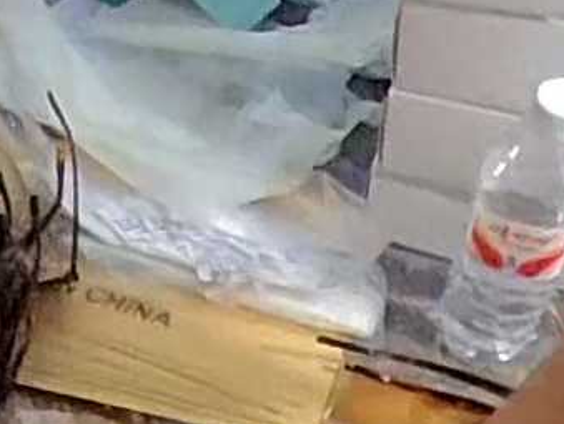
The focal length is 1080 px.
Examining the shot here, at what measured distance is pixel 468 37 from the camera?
0.670 meters

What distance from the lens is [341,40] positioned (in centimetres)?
88.3

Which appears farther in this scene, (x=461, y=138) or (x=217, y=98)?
(x=217, y=98)

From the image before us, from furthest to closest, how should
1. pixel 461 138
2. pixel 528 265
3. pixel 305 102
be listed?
1. pixel 305 102
2. pixel 461 138
3. pixel 528 265

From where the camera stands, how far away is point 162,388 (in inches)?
26.86

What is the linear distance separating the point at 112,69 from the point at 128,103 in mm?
55

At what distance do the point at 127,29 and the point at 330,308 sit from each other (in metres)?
0.346

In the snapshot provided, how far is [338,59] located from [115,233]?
23.9 centimetres

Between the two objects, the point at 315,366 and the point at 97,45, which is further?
the point at 97,45

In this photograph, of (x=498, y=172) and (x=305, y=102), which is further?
(x=305, y=102)

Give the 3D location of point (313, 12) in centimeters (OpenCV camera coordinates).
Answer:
(2.7, -17.4, 95.4)

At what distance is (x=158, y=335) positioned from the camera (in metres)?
0.709

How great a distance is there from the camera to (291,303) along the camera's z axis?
0.724 m

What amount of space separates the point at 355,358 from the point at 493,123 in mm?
174

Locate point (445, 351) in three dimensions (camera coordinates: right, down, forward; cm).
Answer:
(11.0, 9.5, 74.1)

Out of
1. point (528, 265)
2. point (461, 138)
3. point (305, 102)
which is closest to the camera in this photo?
point (528, 265)

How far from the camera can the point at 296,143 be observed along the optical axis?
82.0 centimetres

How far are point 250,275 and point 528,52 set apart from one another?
0.224 meters

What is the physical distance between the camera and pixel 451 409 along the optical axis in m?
0.687

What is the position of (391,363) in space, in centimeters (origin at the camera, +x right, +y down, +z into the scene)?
(6.9, 9.5, 68.6)

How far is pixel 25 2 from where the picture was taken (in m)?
0.840

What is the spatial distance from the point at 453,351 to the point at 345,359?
0.295ft

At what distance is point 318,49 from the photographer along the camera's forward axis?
2.865 ft
